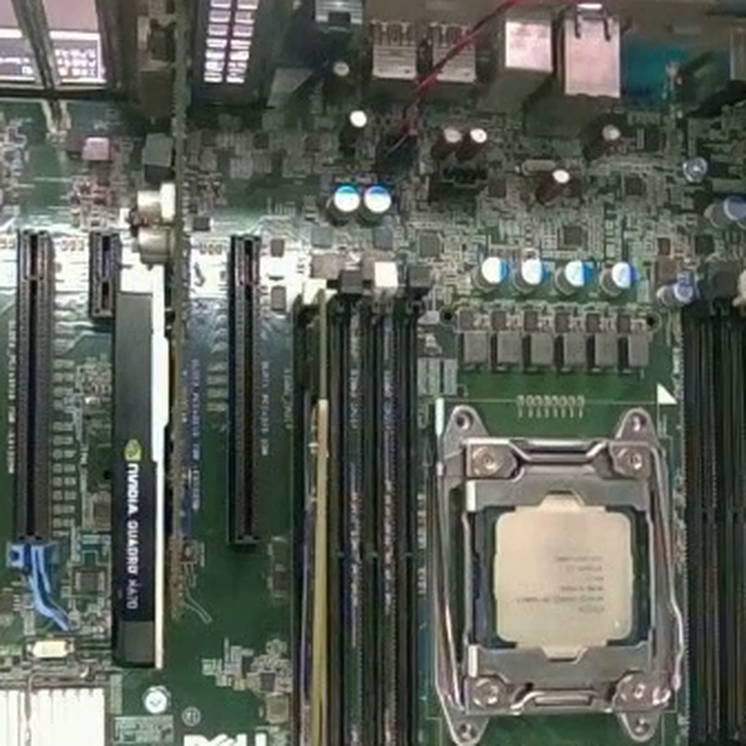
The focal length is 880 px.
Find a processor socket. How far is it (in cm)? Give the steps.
Position in the image: (556, 618)
Opposite edges: (549, 441), (559, 712)
Size in the image = sqrt((559 - 549)**2 + (712 - 441)**2) = 271 px
Physical size ~ 8.2 cm
Distance from the camera = focal length * physical size / size in the image = 880 * 8.2 / 271 = 26.6 cm
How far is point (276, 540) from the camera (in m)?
0.264
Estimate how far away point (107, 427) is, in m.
0.260
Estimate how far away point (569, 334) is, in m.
0.268
